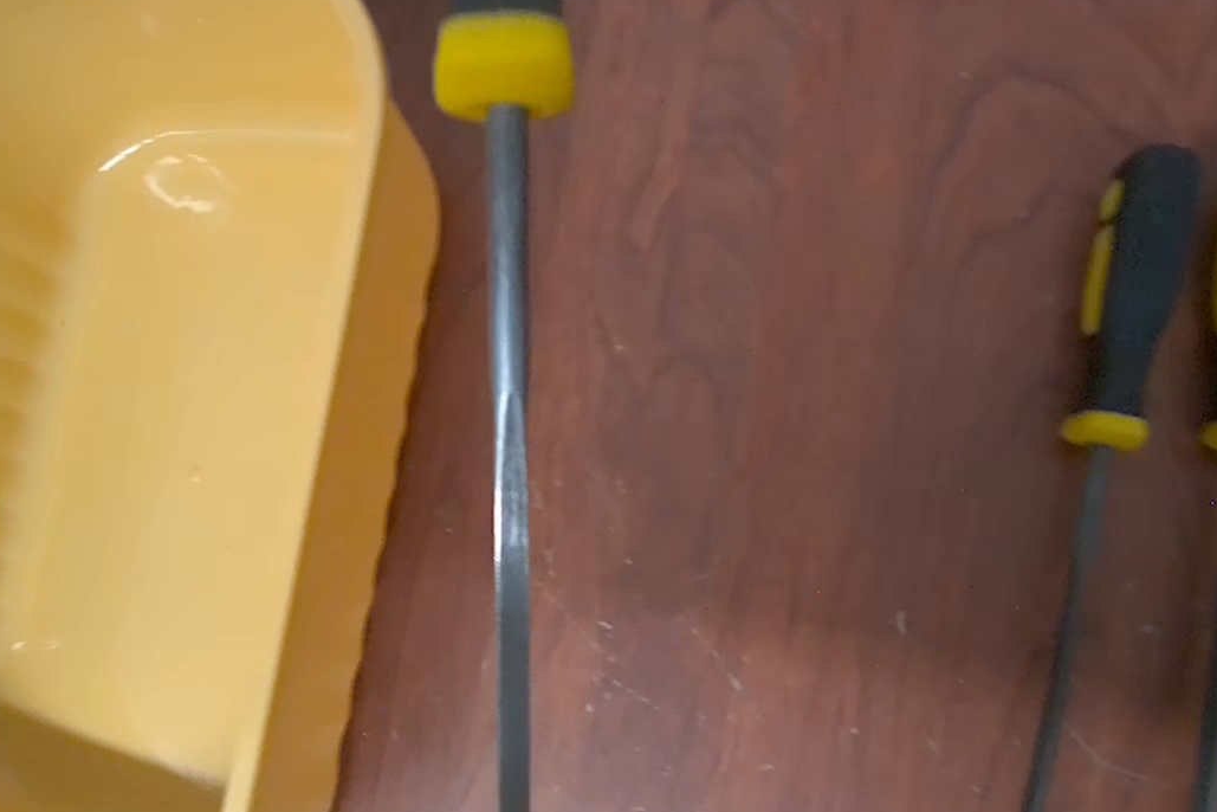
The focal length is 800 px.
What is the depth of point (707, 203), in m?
0.22
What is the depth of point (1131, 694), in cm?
17.6
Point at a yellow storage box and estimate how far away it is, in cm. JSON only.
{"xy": [79, 535], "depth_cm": 26.6}
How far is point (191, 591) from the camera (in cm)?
25.0
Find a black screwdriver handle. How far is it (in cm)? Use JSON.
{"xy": [1137, 264], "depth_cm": 17.7}
